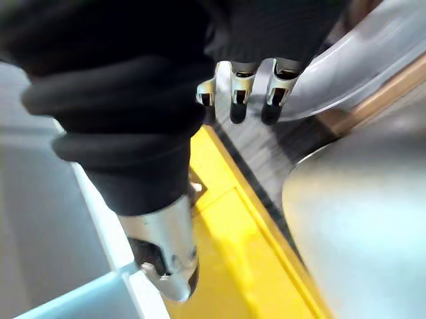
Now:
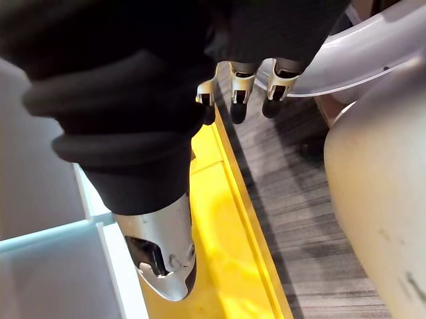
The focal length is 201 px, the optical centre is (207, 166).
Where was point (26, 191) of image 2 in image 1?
[53, 253]
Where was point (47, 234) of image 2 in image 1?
[76, 293]
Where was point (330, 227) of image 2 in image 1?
hidden
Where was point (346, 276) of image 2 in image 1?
hidden
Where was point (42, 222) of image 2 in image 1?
[70, 282]
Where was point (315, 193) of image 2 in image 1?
hidden
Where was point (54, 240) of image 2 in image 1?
[83, 299]
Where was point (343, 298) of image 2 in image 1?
hidden
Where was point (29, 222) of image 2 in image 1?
[58, 284]
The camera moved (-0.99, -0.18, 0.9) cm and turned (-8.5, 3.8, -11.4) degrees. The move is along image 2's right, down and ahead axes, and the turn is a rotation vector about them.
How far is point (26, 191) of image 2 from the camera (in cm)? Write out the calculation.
Match in image 1: (53, 253)
Lens distortion: small
With the camera's turn undone = (53, 253) rotated by (8.5, -3.8, 11.4) degrees = (26, 190)
Parallax in y = 190 − 191 = -1 px, too small to triangulate
Depth by eye ≈ 80.5 cm
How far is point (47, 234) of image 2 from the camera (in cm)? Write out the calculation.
Match in image 1: (76, 293)
Lens distortion: small
With the camera's turn undone = (76, 293) rotated by (8.5, -3.8, 11.4) degrees = (47, 232)
Parallax in y = 232 − 234 = -2 px, too small to triangulate
Depth by eye ≈ 79.9 cm
